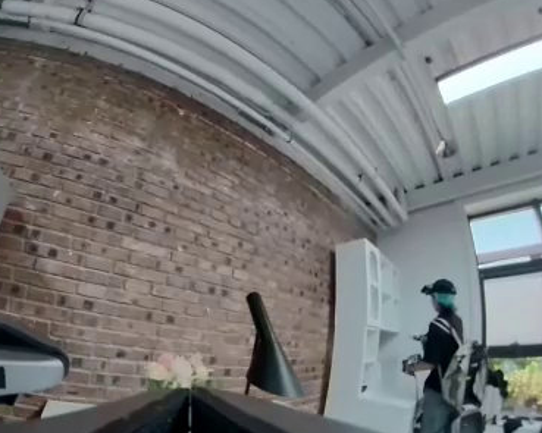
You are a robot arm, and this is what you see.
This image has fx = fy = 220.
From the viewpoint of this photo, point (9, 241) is 45 cm away.
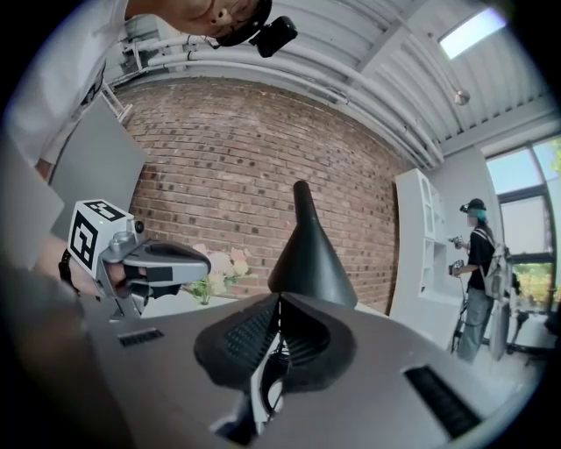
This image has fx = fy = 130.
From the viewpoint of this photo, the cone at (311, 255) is 21 cm away.
